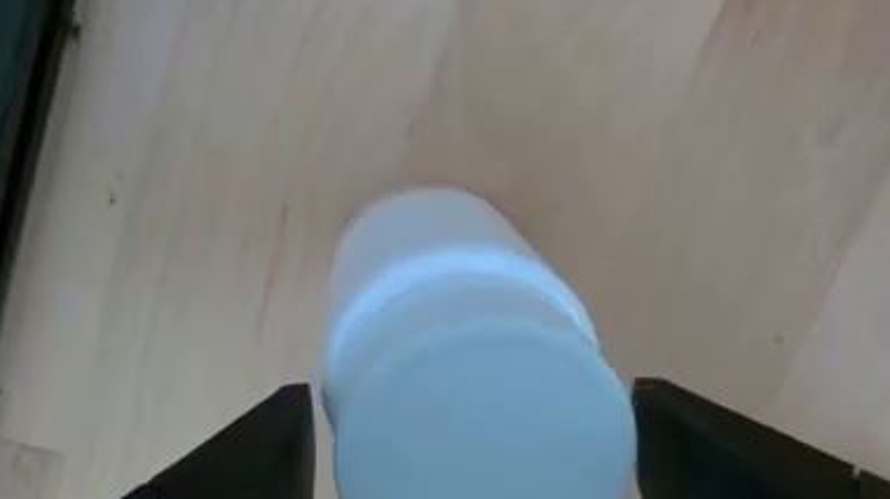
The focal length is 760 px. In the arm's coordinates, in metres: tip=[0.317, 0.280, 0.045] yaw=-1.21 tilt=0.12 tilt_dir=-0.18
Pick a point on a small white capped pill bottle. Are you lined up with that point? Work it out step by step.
Small white capped pill bottle: pixel (476, 387)
Where the gripper would land: (467, 404)
Gap right in the image ≈ -0.003 m
Gap up in the image ≈ 0.013 m
Image right, in the arm's axes = (cos(yaw), sin(yaw)) = (cos(-1.21), sin(-1.21)) = (0.353, -0.936)
Image up, in the arm's axes = (-sin(yaw), cos(yaw)) = (0.936, 0.353)
Move = gap right × image right + gap up × image up = -0.003 × (0.353, -0.936) + 0.013 × (0.936, 0.353) = (0.011, 0.007) m
Target = tip + move = (0.317, 0.280) + (0.011, 0.007) = (0.328, 0.287) m
Distance to move = √(0.011² + 0.007²) = 0.013 m
Lined up (within 0.02 m)? 0.013 < 0.02, so yes
